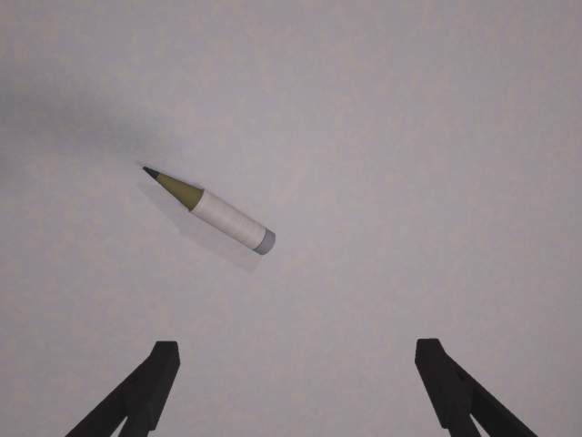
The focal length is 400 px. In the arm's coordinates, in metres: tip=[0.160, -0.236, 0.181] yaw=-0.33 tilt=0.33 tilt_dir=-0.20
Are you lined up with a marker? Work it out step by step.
Marker: pixel (217, 213)
Spot straight below the gripper: (224, 220)
Gap right in the image ≈ -0.004 m
Gap up in the image ≈ 0.005 m
Image right, in the arm's axes = (cos(yaw), sin(yaw)) = (cos(-0.33), sin(-0.33)) = (0.946, -0.324)
Image up, in the arm's axes = (-sin(yaw), cos(yaw)) = (0.324, 0.946)
Move = gap right × image right + gap up × image up = -0.004 × (0.946, -0.324) + 0.005 × (0.324, 0.946) = (-0.002, 0.006) m
Target = tip + move = (0.160, -0.236) + (-0.002, 0.006) = (0.158, -0.230) m
Distance to move = √((-0.002)² + 0.006²) = 0.006 m
Lined up (within 0.02 m)? 0.006 < 0.02, so yes
